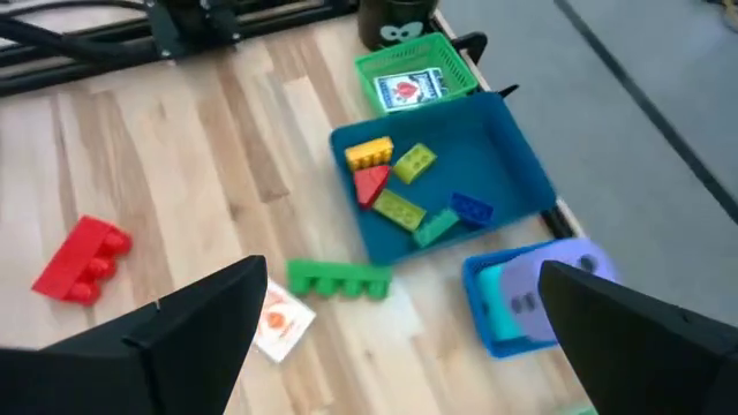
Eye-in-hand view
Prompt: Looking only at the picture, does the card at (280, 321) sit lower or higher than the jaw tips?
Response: lower

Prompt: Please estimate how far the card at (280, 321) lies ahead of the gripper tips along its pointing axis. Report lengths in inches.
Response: 10.3 in

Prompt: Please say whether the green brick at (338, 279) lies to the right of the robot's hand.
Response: no

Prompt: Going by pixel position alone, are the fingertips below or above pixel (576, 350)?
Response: above

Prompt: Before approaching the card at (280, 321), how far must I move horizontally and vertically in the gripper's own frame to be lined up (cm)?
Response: left 11.4 cm, down 21.7 cm

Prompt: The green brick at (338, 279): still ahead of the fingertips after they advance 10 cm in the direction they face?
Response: yes

